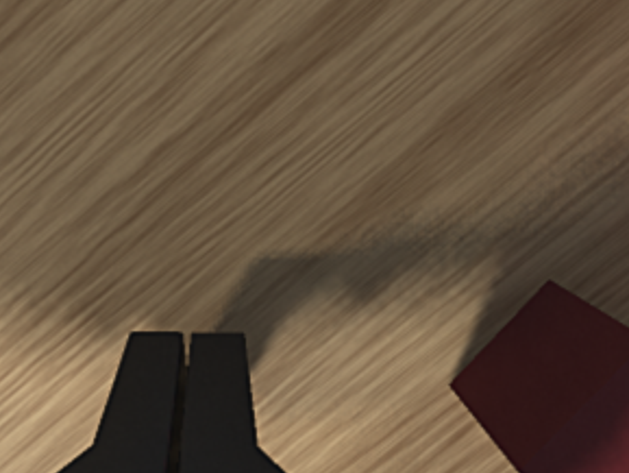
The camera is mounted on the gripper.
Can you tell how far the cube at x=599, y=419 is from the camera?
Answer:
97 mm
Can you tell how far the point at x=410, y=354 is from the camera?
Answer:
118 mm
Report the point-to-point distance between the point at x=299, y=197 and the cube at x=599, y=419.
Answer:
54 mm
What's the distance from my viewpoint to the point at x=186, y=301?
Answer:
108 mm
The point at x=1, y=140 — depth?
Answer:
96 mm
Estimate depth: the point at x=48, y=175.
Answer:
99 mm
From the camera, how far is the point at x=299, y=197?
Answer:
107 mm
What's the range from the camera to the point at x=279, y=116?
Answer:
103 mm
